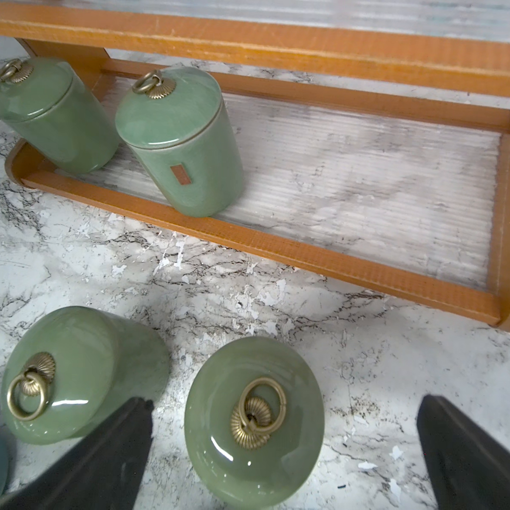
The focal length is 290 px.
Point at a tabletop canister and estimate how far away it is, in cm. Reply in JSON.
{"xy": [254, 440], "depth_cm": 13.2}
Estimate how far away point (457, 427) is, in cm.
7.5
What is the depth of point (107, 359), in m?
0.169
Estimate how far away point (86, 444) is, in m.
0.073
